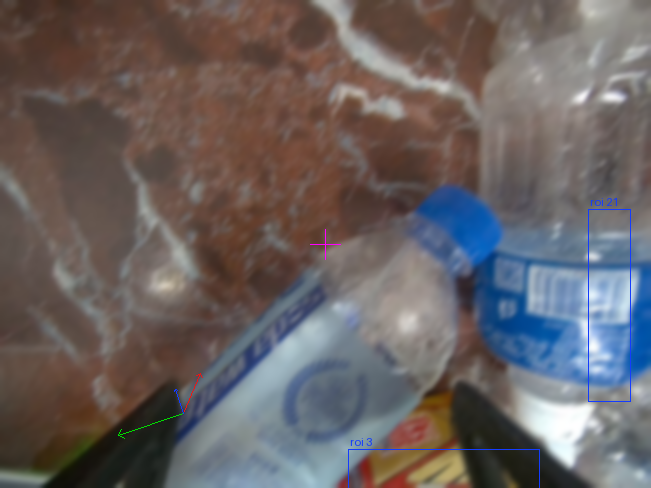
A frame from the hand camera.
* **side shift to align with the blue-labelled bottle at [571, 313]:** 4 inches to the right
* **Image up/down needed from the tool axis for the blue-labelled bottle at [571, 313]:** Up
